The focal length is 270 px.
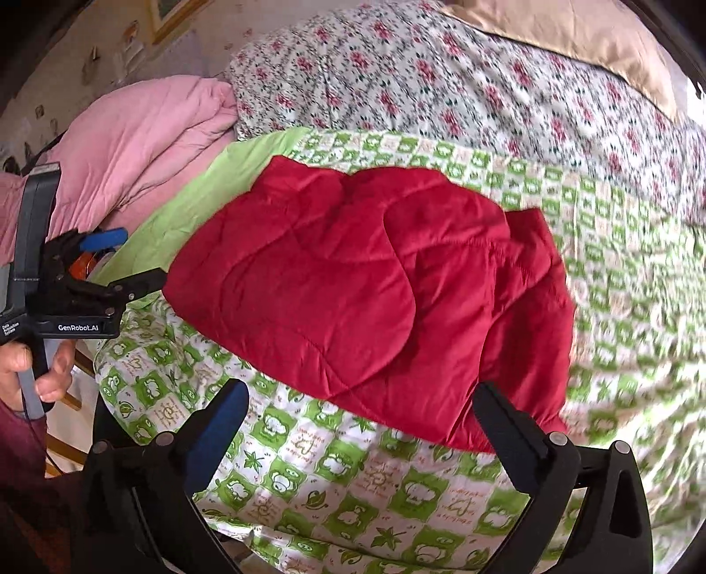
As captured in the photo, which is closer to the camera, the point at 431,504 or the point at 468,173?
the point at 431,504

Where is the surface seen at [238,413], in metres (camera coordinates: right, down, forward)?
(-0.049, 0.046, 0.097)

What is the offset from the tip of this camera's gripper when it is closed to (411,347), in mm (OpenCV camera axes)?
(40, -2, 72)

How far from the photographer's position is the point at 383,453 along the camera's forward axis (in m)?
0.224

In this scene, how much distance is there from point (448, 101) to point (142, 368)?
2.259 ft

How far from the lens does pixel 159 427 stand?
22.9 centimetres

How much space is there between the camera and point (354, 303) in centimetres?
22.3

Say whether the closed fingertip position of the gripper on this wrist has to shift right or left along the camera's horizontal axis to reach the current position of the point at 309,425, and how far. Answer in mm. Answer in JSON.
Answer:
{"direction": "left", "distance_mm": 50}

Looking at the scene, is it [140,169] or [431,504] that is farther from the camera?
[140,169]

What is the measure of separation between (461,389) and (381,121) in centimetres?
58.3

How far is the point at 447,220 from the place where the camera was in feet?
0.864

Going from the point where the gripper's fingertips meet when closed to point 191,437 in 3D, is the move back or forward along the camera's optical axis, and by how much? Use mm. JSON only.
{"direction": "back", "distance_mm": 62}

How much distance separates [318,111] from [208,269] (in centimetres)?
51.7

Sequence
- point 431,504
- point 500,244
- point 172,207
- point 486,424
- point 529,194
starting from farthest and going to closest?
point 172,207, point 529,194, point 500,244, point 431,504, point 486,424

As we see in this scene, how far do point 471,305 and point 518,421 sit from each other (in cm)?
14.8

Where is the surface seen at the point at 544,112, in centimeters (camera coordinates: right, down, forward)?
(36.2, -36.6, 33.3)

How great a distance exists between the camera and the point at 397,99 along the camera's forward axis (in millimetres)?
461

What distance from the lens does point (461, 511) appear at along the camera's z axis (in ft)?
0.532

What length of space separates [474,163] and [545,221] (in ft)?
0.811

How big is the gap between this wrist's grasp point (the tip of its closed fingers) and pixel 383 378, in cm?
7.4

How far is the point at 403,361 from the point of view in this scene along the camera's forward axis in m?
0.198

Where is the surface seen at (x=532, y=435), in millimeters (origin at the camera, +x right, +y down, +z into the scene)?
(56, 43, 66)

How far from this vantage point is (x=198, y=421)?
7.5 cm

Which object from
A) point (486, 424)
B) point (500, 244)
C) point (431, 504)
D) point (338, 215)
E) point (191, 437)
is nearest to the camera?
point (191, 437)

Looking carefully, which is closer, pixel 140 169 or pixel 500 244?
pixel 500 244

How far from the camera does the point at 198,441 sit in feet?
0.218

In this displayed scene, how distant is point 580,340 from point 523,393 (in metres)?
0.154
